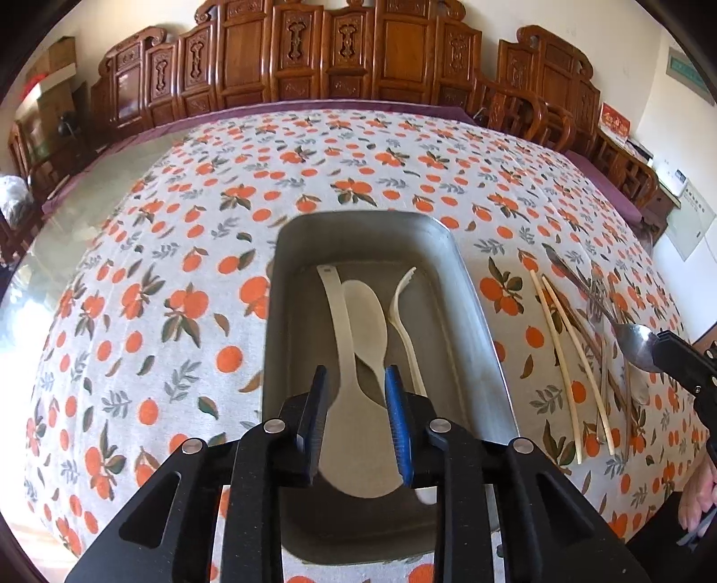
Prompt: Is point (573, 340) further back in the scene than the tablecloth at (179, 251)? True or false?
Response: false

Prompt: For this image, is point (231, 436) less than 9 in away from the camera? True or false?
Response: true

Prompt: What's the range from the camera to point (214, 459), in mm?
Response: Close to 64 mm.

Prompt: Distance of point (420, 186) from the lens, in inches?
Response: Somewhere near 13 in.

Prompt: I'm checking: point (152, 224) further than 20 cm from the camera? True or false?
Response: true

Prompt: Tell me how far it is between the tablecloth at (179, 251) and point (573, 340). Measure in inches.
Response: Close to 16 in.

